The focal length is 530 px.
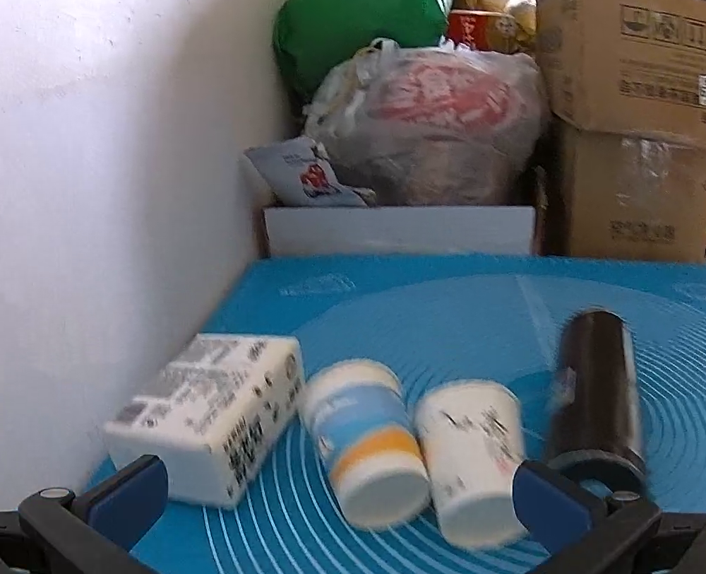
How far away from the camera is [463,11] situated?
3.169ft

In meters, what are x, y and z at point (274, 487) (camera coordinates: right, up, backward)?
(-0.049, -0.125, -0.313)

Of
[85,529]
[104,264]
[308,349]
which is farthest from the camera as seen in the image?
[308,349]

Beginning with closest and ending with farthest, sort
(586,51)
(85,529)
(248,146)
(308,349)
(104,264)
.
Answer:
(85,529), (104,264), (308,349), (586,51), (248,146)

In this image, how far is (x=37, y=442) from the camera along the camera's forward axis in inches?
10.83

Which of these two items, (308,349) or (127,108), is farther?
(308,349)

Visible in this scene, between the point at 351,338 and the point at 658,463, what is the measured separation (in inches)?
11.38

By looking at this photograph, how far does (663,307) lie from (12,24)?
63.5 cm

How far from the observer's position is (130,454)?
29.1 cm

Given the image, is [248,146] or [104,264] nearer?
[104,264]

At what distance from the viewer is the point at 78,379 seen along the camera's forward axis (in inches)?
12.76

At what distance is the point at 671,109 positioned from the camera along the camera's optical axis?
53.7 centimetres

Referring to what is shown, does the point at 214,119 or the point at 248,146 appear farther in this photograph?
the point at 248,146

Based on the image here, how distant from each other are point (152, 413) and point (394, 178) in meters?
0.485

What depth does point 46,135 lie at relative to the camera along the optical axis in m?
0.292

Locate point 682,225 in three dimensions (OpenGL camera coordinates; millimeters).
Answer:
(478, 100, -661)

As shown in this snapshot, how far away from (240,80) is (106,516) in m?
0.649

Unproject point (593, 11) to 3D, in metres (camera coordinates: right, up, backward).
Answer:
(0.278, 0.328, -0.513)

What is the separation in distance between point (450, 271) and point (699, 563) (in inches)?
22.57

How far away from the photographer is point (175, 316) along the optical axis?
0.477 m

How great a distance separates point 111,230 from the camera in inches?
14.65

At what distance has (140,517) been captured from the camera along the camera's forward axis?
0.115 m

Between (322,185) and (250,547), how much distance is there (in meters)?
0.462
